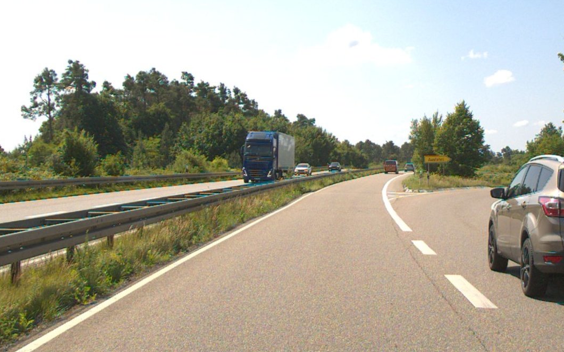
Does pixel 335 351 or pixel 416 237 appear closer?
pixel 335 351

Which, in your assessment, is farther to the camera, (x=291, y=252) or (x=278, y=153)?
(x=278, y=153)

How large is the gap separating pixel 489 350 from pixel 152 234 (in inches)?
309

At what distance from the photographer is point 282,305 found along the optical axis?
380 inches

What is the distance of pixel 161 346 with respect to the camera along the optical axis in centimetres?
751

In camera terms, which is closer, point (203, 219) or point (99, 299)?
point (99, 299)

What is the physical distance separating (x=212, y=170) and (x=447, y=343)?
67.1 metres

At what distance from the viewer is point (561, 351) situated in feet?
23.4

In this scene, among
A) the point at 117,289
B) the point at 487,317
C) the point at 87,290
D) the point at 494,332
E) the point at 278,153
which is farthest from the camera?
the point at 278,153

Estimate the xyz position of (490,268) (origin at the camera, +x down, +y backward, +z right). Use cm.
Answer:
(137, -1318, 324)

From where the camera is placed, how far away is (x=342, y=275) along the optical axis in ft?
40.3

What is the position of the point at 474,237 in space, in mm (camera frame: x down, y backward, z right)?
(1334, -19226, 4374)

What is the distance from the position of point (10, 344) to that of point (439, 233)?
549 inches

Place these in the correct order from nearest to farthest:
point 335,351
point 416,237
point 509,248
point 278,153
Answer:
point 335,351 < point 509,248 < point 416,237 < point 278,153

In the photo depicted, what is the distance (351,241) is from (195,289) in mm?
7567

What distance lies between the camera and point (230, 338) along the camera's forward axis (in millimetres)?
7779

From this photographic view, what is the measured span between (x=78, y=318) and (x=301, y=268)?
487cm

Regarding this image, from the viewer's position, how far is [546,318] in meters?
8.73

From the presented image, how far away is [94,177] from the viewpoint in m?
46.0

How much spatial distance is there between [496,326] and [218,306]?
3069 millimetres

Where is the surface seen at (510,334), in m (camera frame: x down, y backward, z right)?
(1.44, -8.05, 2.17)

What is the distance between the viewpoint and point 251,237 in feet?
61.4

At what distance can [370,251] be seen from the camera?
1577cm
